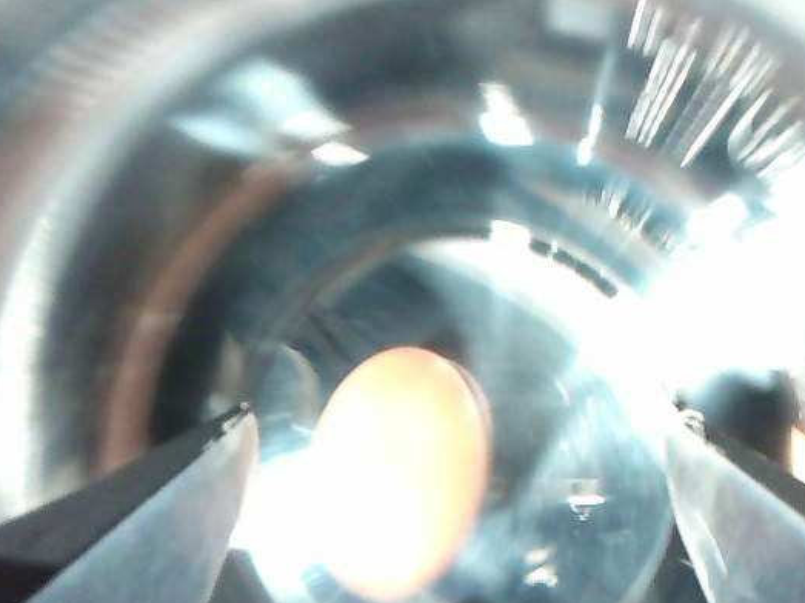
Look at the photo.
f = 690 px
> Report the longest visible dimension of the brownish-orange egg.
0.075 m
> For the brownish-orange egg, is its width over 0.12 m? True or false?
False
